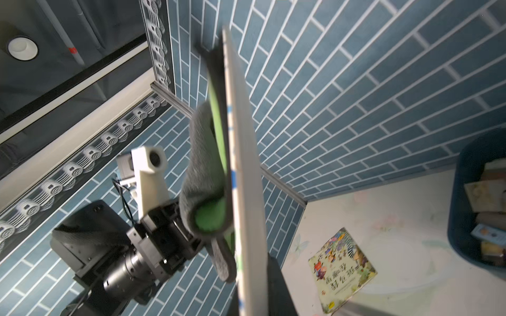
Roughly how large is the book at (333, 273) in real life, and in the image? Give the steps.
Actual size ≈ 17.1 cm
Opposite edges: (317, 288), (360, 250)
Size in pixels = √((360 - 317)² + (288 - 250)²) = 57 px
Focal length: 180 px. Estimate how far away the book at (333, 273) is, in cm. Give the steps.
Depth = focal length × actual size / size in pixels = 180 × 17.1 / 57 = 54.0 cm
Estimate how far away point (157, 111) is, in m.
0.79
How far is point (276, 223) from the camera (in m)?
0.87
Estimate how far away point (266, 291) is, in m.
0.07
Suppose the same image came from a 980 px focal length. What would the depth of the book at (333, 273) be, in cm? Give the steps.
Depth = focal length × actual size / size in pixels = 980 × 17.1 / 57 = 294.0 cm
